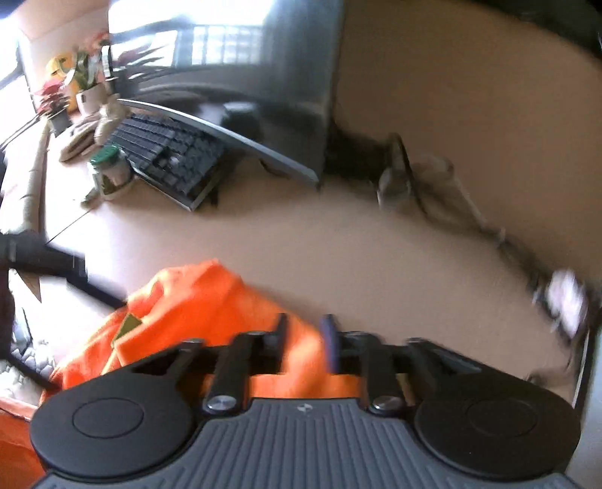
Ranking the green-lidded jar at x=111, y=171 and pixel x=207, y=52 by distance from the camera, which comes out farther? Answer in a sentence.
Between the green-lidded jar at x=111, y=171 and pixel x=207, y=52, the one lying at greater depth is the green-lidded jar at x=111, y=171.

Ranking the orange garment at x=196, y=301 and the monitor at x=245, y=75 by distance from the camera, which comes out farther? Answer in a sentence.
Between the orange garment at x=196, y=301 and the monitor at x=245, y=75, the one lying at greater depth is the monitor.

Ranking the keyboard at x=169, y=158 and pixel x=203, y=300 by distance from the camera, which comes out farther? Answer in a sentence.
Between the keyboard at x=169, y=158 and pixel x=203, y=300, the one lying at greater depth is the keyboard at x=169, y=158.

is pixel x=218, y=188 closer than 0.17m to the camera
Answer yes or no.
no

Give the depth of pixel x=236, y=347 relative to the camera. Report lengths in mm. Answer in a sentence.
Pixel x=236, y=347 sits 84mm from the camera.

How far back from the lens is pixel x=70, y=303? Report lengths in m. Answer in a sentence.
The z-distance from the camera to pixel x=70, y=303 is 0.275m.

